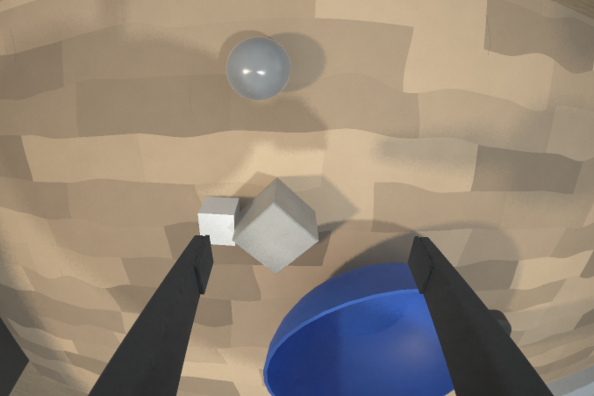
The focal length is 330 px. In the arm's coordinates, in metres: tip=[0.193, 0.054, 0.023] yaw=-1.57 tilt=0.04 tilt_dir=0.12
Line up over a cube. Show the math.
Cube: pixel (276, 226)
Where the gripper would land: (304, 157)
Gap right in the image ≈ -0.019 m
Gap up in the image ≈ -0.033 m
Image right, in the arm's axes = (cos(yaw), sin(yaw)) = (cos(-1.57), sin(-1.57)) = (0.001, -1.000)
Image up, in the arm's axes = (-sin(yaw), cos(yaw)) = (1.000, 0.001)
Move = gap right × image right + gap up × image up = -0.019 × (0.001, -1.000) + (-0.033) × (1.000, 0.001) = (-0.033, 0.019) m
New position = tip + move = (0.193, 0.054) + (-0.033, 0.019) = (0.160, 0.073) m
Distance to move = √((-0.033)² + 0.019²) = 0.038 m
Already lined up (within 0.02 m)? 0.038 ≥ 0.02, so no
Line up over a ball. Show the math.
Ball: pixel (258, 68)
Where the gripper would land: (304, 157)
Gap right in the image ≈ -0.029 m
Gap up in the image ≈ 0.065 m
Image right, in the arm's axes = (cos(yaw), sin(yaw)) = (cos(-1.57), sin(-1.57)) = (0.001, -1.000)
Image up, in the arm's axes = (-sin(yaw), cos(yaw)) = (1.000, 0.001)
Move = gap right × image right + gap up × image up = -0.029 × (0.001, -1.000) + 0.065 × (1.000, 0.001) = (0.065, 0.029) m
New position = tip + move = (0.193, 0.054) + (0.065, 0.029) = (0.258, 0.083) m
Distance to move = √(0.065² + 0.029²) = 0.071 m
Already lined up (within 0.02 m)? 0.071 ≥ 0.02, so no
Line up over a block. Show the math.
Block: pixel (218, 219)
Where the gripper would land: (304, 157)
Gap right in the image ≈ -0.060 m
Gap up in the image ≈ -0.038 m
Image right, in the arm's axes = (cos(yaw), sin(yaw)) = (cos(-1.57), sin(-1.57)) = (0.001, -1.000)
Image up, in the arm's axes = (-sin(yaw), cos(yaw)) = (1.000, 0.001)
Move = gap right × image right + gap up × image up = -0.060 × (0.001, -1.000) + (-0.038) × (1.000, 0.001) = (-0.038, 0.060) m
New position = tip + move = (0.193, 0.054) + (-0.038, 0.060) = (0.155, 0.114) m
Distance to move = √((-0.038)² + 0.060²) = 0.071 m
Already lined up (within 0.02 m)? 0.071 ≥ 0.02, so no
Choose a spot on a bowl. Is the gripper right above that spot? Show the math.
Bowl: pixel (359, 342)
Where the gripper would land: (304, 157)
Gap right in the image ≈ 0.065 m
Gap up in the image ≈ -0.198 m
Image right, in the arm's axes = (cos(yaw), sin(yaw)) = (cos(-1.57), sin(-1.57)) = (0.001, -1.000)
Image up, in the arm's axes = (-sin(yaw), cos(yaw)) = (1.000, 0.001)
Move = gap right × image right + gap up × image up = 0.065 × (0.001, -1.000) + (-0.198) × (1.000, 0.001) = (-0.198, -0.065) m
New position = tip + move = (0.193, 0.054) + (-0.198, -0.065) = (-0.005, -0.011) m
Distance to move = √((-0.198)² + (-0.065)²) = 0.208 m
Lined up (within 0.02 m)? 0.208 ≥ 0.02, so no
